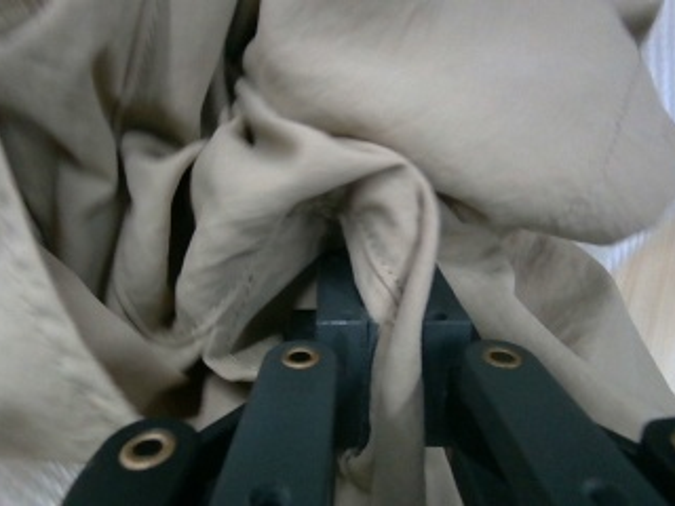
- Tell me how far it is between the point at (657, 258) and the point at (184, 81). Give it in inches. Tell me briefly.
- 7.8 inches or so.
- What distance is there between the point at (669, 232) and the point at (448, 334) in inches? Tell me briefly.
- Best guess: 6.5 inches.
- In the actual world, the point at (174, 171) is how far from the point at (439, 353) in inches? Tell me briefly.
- I get 5.2 inches.
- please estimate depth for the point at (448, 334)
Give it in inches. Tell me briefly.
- 3.1 inches or so.
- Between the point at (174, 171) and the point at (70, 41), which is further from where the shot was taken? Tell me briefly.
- The point at (174, 171) is more distant.
